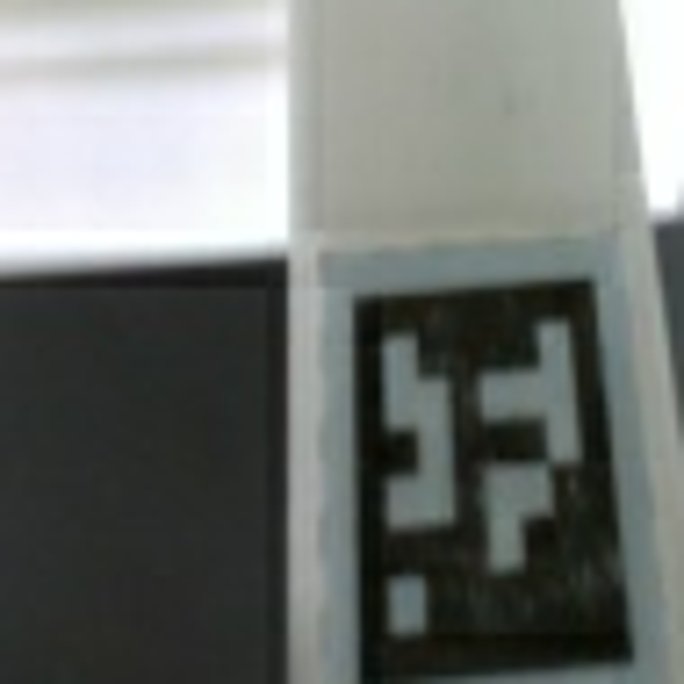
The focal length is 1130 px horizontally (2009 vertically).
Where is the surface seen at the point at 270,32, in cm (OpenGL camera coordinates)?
(-1.0, 2.4, -15.6)

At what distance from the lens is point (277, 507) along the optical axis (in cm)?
25.3

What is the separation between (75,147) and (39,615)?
119 millimetres

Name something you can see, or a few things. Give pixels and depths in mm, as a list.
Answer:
- chair slab (68,154): 165 mm

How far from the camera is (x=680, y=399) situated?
0.239 m

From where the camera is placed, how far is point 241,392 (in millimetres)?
235

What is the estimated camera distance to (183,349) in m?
0.229

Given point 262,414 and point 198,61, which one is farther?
point 262,414

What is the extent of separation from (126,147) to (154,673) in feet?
0.431

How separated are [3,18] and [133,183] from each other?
2.1cm

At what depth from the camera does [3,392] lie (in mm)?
233

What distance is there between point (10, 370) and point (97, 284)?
0.076 feet

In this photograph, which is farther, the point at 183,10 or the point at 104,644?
the point at 104,644

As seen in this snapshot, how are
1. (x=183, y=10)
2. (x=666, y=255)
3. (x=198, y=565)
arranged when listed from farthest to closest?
1. (x=198, y=565)
2. (x=666, y=255)
3. (x=183, y=10)

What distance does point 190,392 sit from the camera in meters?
0.234

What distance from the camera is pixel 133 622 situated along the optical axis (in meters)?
0.271

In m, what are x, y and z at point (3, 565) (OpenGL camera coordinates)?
(-0.074, -0.028, -0.259)

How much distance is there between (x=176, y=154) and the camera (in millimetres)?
165
